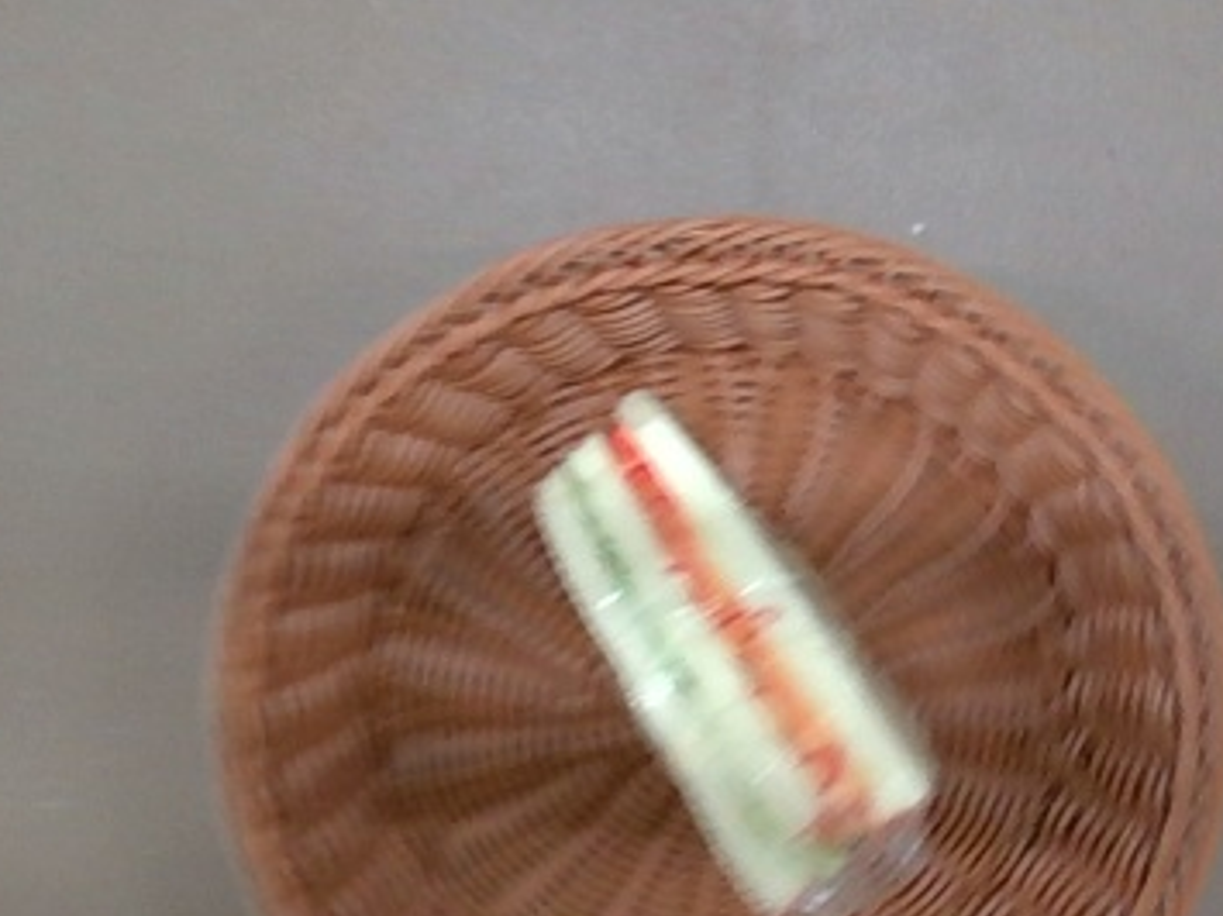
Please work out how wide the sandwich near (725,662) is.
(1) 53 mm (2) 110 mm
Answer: 1
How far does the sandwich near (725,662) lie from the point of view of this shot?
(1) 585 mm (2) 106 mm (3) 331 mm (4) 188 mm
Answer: 3
